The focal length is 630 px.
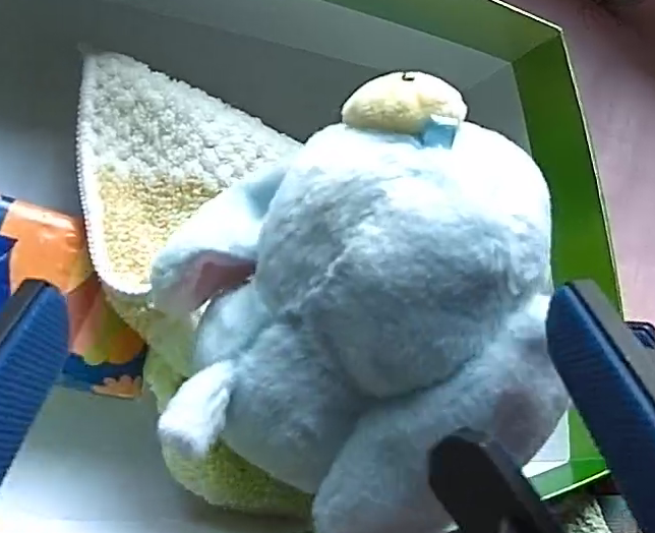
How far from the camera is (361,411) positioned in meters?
0.133

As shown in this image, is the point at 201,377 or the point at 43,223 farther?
the point at 43,223

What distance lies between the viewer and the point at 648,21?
0.484 m

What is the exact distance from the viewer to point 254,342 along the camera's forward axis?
13.7 centimetres

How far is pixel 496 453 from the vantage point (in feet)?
0.357

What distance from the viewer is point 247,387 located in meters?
0.136

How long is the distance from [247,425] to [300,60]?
178 mm

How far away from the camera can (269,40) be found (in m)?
0.255

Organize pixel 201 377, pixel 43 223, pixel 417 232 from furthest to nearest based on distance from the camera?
pixel 43 223 > pixel 201 377 > pixel 417 232

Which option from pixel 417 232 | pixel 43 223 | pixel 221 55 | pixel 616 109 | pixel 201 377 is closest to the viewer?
pixel 417 232

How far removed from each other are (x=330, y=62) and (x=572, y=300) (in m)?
0.200

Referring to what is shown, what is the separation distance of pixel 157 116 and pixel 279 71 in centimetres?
8.5

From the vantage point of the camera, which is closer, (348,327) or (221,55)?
(348,327)

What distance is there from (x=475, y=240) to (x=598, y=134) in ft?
1.051

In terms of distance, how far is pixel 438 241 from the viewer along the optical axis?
4.67 inches

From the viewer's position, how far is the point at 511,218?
0.123 m

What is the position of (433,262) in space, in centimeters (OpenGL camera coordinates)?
(2.0, 0.0, -11.8)

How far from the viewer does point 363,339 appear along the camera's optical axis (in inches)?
4.88

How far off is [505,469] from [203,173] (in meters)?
0.124

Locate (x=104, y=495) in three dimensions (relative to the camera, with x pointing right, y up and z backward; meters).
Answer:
(-0.069, -0.077, -0.184)

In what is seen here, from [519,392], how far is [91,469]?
134 millimetres

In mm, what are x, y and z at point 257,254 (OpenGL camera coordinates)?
(-16, 2, -140)

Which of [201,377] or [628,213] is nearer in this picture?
[201,377]
